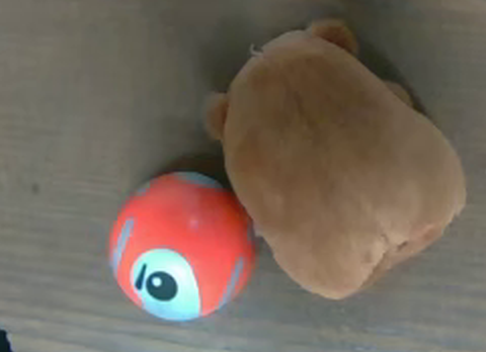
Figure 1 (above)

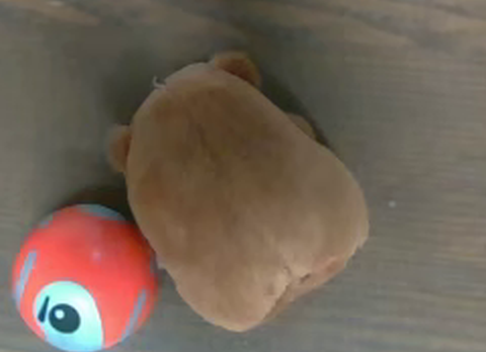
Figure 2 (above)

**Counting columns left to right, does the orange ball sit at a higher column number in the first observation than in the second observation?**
yes

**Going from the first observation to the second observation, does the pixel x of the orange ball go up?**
no

